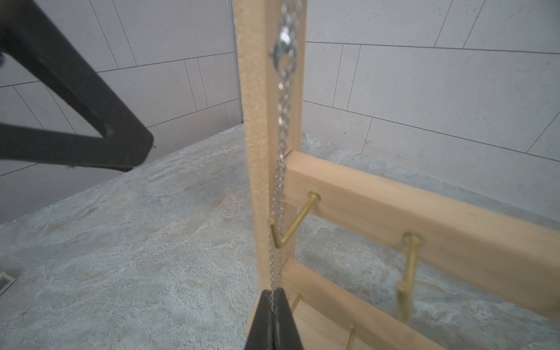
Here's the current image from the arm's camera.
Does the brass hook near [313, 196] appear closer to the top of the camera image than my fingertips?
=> Yes.
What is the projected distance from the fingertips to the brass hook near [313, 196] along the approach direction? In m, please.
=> About 0.015 meters along the axis.
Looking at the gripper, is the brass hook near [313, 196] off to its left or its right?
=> Right.
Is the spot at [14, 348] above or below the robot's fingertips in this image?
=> In the image, the spot at [14, 348] is below the robot's fingertips.
